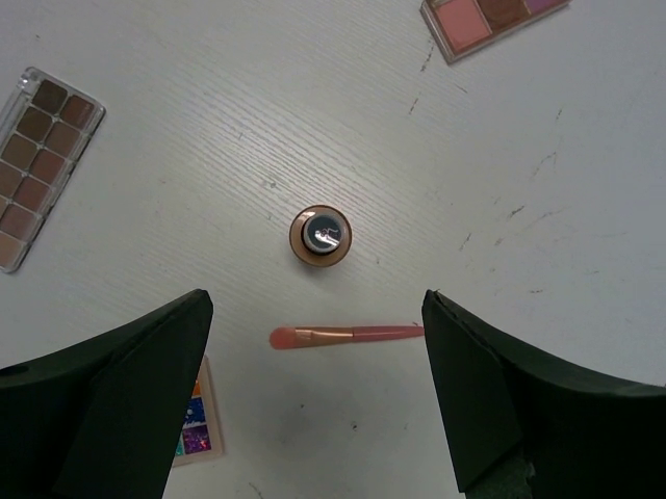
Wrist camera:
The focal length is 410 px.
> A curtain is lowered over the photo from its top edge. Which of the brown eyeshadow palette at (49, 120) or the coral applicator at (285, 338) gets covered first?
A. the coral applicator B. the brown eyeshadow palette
B
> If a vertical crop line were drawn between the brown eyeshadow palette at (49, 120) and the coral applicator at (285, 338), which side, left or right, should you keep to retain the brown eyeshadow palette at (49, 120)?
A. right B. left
B
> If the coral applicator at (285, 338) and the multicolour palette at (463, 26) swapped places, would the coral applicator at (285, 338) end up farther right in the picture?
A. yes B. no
A
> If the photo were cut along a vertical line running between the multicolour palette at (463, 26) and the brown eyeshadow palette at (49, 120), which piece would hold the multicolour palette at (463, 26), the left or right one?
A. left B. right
B
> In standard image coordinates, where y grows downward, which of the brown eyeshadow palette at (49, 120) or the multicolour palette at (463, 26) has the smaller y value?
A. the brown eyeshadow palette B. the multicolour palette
B
